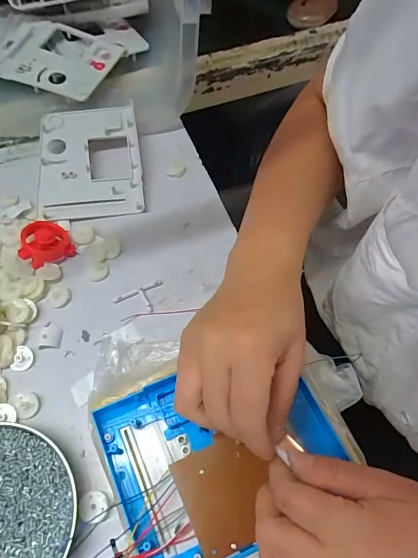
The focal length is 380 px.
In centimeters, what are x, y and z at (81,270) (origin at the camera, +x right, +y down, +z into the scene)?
(-13.4, -0.8, 39.2)

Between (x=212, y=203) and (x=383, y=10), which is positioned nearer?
(x=383, y=10)

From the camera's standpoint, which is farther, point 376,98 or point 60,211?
point 60,211

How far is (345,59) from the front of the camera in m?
0.31

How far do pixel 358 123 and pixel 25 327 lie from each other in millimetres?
338

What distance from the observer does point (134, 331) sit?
359mm

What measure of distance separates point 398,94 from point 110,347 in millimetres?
290

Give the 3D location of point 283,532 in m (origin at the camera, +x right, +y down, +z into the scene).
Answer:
(0.043, 0.148, 0.212)

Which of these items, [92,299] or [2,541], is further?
[92,299]

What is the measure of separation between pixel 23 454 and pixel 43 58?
465mm

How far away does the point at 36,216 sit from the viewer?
0.42 m

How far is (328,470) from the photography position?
22.1cm

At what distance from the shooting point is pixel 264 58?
0.57m

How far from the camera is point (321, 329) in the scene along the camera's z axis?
41.5cm

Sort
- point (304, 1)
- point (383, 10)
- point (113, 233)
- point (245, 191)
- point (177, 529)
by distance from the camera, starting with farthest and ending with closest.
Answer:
point (245, 191), point (304, 1), point (113, 233), point (383, 10), point (177, 529)

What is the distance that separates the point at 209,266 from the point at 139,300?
0.268 feet

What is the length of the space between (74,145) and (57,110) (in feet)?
0.20

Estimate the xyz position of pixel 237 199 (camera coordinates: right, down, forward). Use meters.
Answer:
(0.076, -0.219, 1.117)

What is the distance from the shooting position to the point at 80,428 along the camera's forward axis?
315mm

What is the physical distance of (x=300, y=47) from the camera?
576mm

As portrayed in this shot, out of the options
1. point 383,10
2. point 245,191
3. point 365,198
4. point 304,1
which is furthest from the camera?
point 245,191

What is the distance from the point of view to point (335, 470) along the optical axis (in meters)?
0.22

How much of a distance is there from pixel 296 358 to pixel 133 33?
0.53 meters
